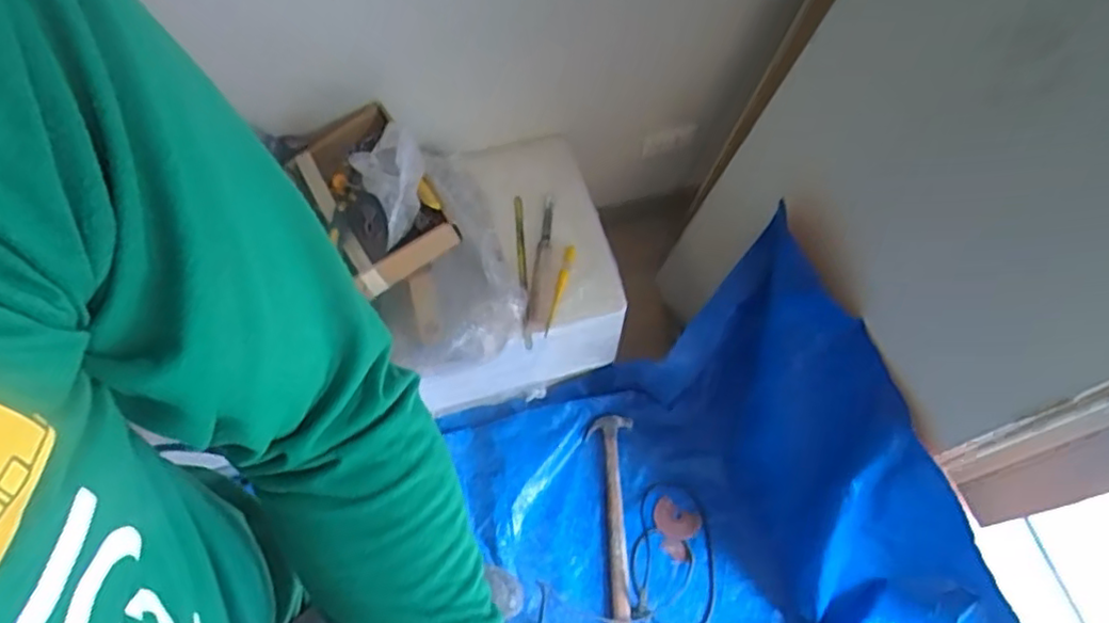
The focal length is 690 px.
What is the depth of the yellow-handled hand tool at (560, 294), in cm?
119.4
